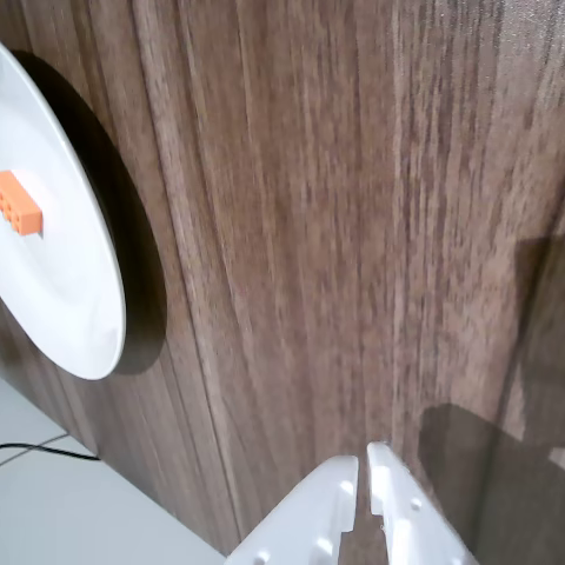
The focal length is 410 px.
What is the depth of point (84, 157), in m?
0.19
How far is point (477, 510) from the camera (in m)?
0.14
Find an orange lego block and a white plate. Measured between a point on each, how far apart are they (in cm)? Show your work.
Orange lego block: pixel (15, 204), depth ≈ 21.3 cm
White plate: pixel (70, 306), depth ≈ 23.7 cm
Offset in the image plane ≈ 5.5 cm
Depth offset = 23.7 - 21.3 = 2.4 cm
Distance = √(offset in the image plane² + depth offset²) = √(5.5² + 2.4²) = 6.0 cm
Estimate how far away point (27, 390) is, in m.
0.38
